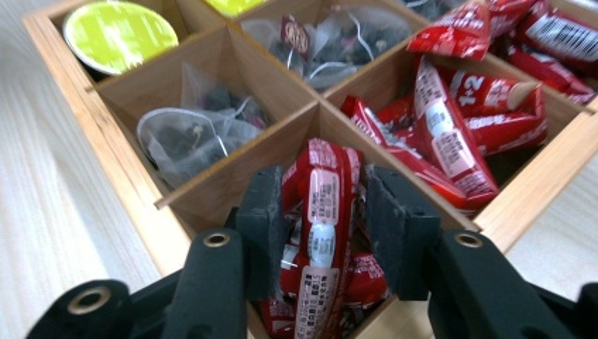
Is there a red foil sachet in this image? Yes
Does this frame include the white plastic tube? No
